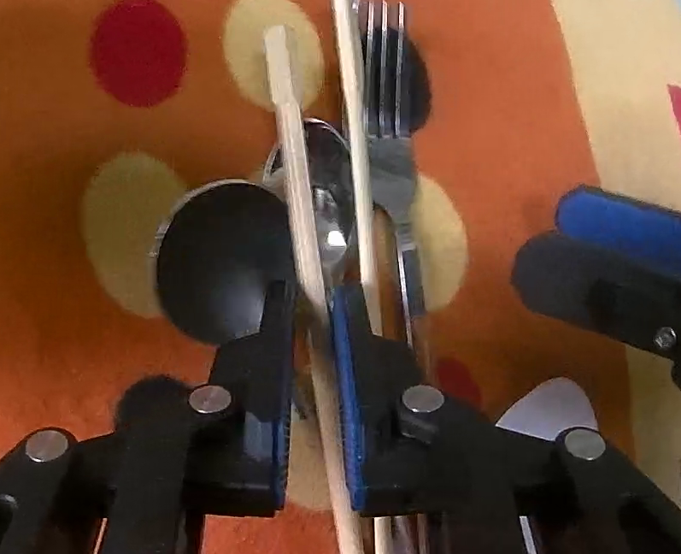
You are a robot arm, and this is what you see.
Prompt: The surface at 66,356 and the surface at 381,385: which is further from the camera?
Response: the surface at 66,356

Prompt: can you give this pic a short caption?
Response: robot gripper over utensils on a dotted cloth

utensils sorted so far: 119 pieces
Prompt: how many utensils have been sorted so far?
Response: 119 pieces

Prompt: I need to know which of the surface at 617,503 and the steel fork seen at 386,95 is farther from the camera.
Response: the steel fork seen at 386,95

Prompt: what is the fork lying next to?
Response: the fork is lying right beside a wooden chopstick.

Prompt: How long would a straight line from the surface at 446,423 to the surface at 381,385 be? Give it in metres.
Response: 0.015 m

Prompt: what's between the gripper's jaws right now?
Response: a wooden chopstick

